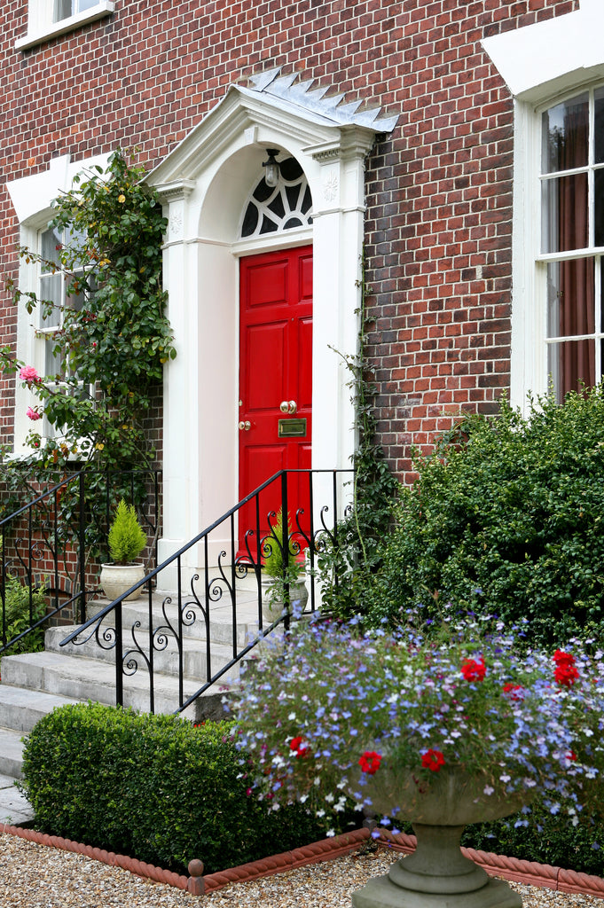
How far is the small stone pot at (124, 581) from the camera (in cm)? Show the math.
Opposite edges: (100, 576), (144, 576)
Actual size: about 31.3 cm
Size in pixels = 144 - 100 = 44 px
Focal length: about 1060 px
Distance from the camera = focal length * actual size / size in pixels = 1060 * 31.3 / 44 = 754.0 cm
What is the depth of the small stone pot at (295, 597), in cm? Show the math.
Opposite edges: (262, 614), (308, 592)
Actual size: about 29.1 cm
Size in pixels = sqrt((308 - 262)^2 + (614 - 592)^2) = 51 px
Distance from the camera = focal length * actual size / size in pixels = 1060 * 29.1 / 51 = 604.8 cm
